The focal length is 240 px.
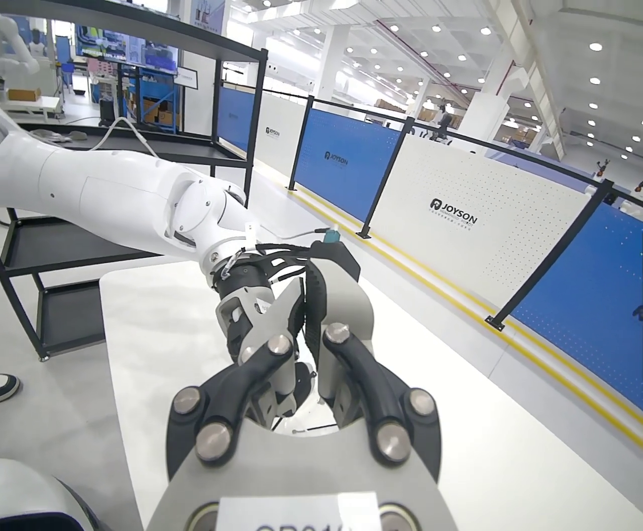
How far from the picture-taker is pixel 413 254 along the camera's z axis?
174.9cm

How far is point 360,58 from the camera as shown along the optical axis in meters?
4.492

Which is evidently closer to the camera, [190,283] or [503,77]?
[190,283]

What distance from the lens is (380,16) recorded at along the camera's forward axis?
3517mm

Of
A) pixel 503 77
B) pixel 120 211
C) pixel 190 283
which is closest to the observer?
pixel 120 211

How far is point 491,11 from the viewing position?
8.481 ft

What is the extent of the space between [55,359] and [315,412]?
92.8 centimetres

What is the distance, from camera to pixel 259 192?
2252mm

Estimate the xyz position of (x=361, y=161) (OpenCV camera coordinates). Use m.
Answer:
(0.350, -0.698, 1.797)

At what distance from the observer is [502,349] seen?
4.610 ft

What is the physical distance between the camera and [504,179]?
130.1 cm

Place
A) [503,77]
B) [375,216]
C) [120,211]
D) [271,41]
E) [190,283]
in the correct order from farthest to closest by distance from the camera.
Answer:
[271,41] → [503,77] → [375,216] → [190,283] → [120,211]

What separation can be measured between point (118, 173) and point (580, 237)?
5.984ft

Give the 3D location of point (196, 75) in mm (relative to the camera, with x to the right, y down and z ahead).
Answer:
(-927, -1429, 1891)

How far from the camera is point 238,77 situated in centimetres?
361.7

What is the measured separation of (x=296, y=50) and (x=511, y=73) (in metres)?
3.361

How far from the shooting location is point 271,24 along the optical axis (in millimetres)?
3721

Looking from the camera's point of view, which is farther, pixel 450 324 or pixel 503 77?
pixel 503 77

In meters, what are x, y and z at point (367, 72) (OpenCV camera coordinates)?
(1.028, -3.523, 4.599)

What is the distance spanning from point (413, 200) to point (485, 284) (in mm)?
696

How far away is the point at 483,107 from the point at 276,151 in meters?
3.243

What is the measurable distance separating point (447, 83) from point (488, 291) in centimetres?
450.9

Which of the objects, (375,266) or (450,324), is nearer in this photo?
(450,324)
